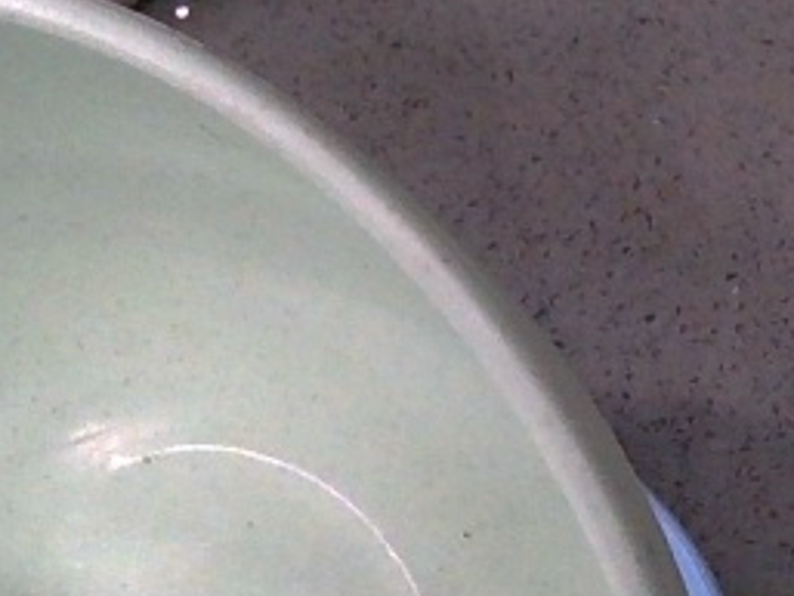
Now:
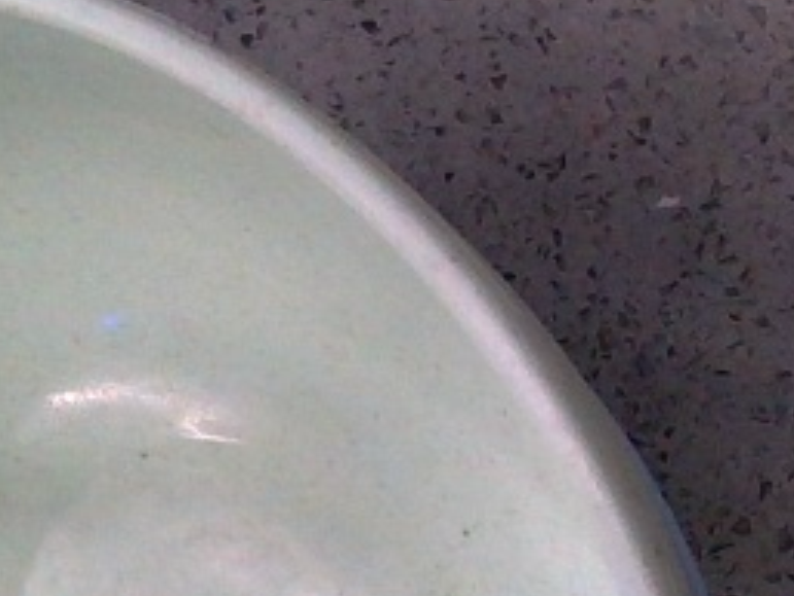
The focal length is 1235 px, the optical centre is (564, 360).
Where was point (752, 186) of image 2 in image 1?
[765, 437]
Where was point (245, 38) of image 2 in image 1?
hidden
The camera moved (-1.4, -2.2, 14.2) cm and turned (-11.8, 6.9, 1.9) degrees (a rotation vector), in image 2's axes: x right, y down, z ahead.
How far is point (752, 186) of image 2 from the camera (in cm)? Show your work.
In image 1: (765, 437)
Lens distortion: small
Corrected for the turn = (765, 437) rotated by (11.8, -6.9, -1.9) degrees = (613, 177)
Disparity in x = 613 - 752 = -139 px
Pixels from centre = 613 - 564 = 49 px
Depth = (focal length * move right - pixels from centre * move ahead) / disparity = (1235 * (-1.4) - 49 * 14.2) / (-139) = (-1729 - 695.8) / (-139) = -2424.8 / (-139) = 17.4 cm
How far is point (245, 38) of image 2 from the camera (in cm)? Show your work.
In image 1: hidden, so can't triangulate
Depth ≈ 18.6 cm
